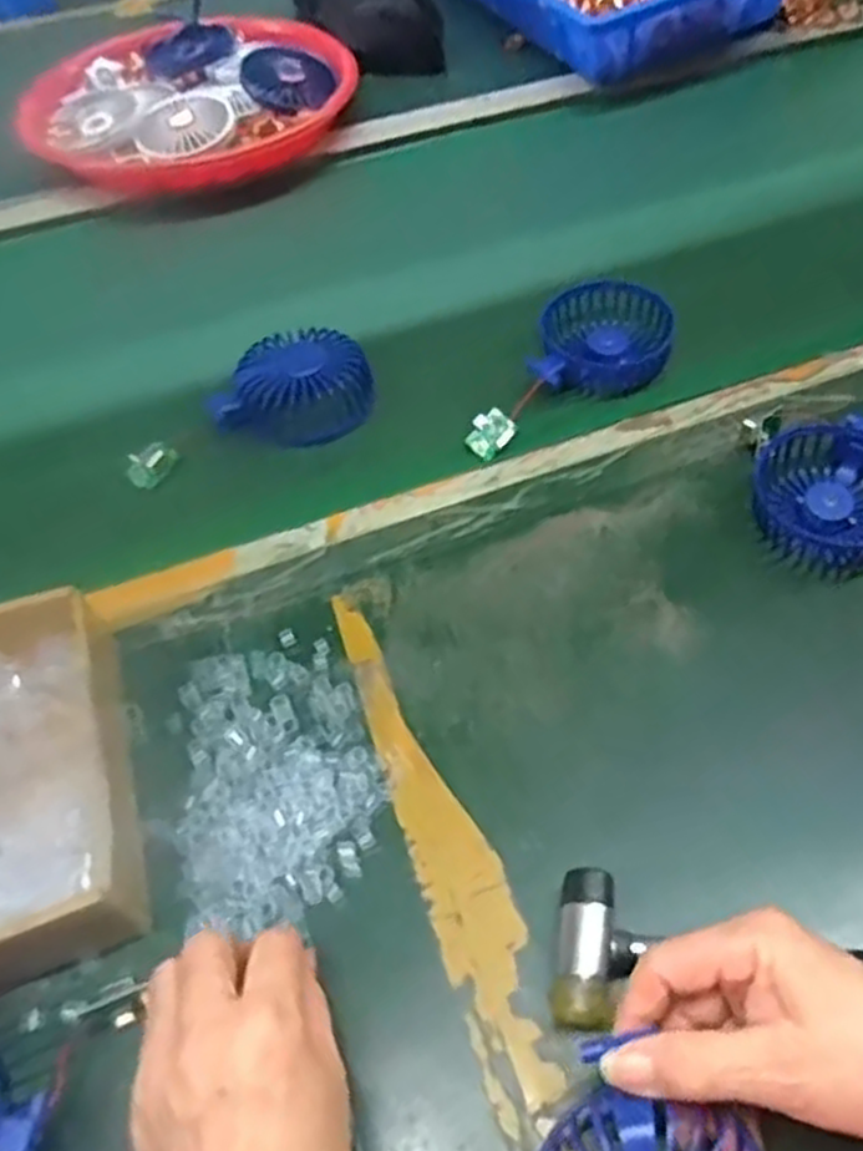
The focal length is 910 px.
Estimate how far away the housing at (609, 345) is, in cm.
62.9
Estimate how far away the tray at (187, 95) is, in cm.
86.0
